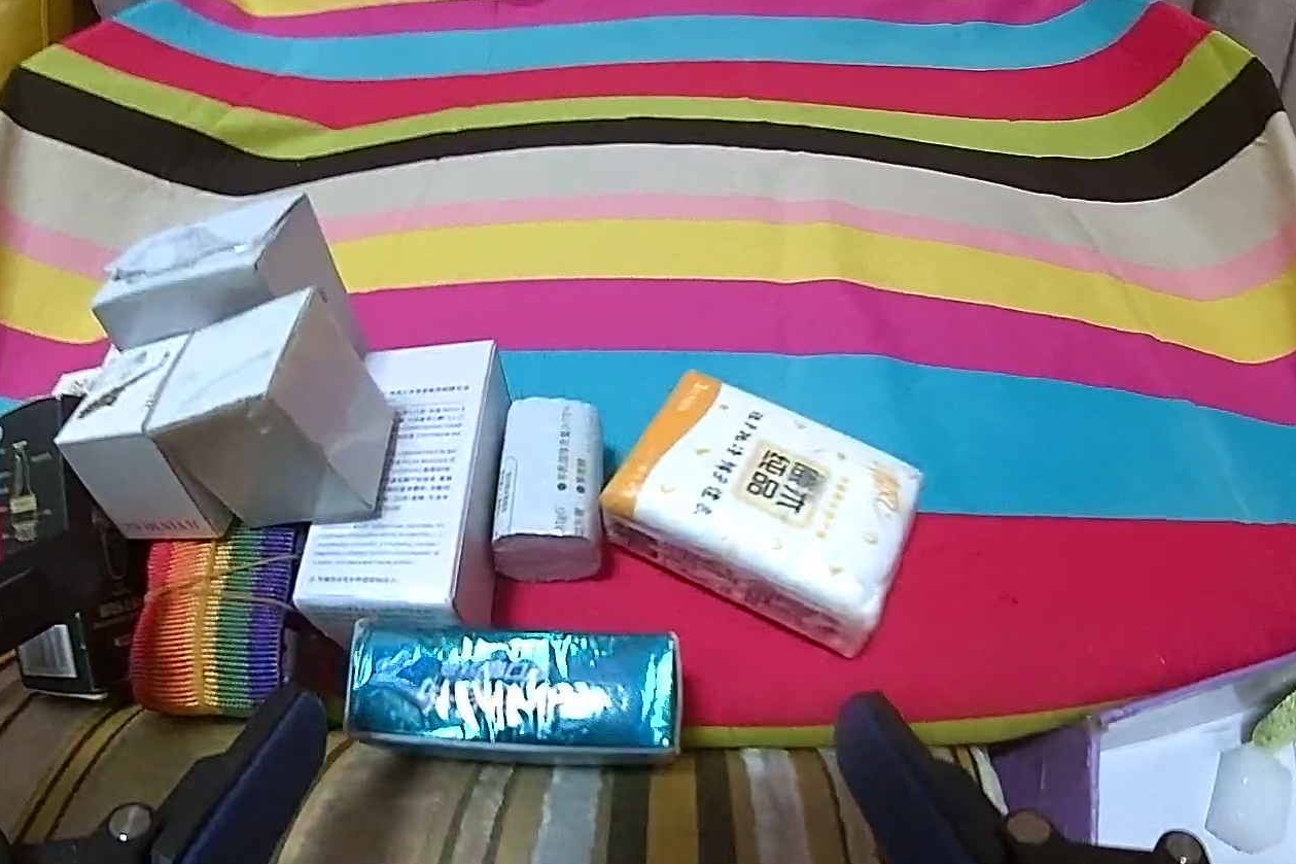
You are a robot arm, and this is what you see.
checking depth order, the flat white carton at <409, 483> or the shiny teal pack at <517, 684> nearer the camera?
The shiny teal pack is in front.
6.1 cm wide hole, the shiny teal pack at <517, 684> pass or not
yes
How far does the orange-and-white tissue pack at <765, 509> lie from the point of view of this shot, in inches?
Maybe 6 in.
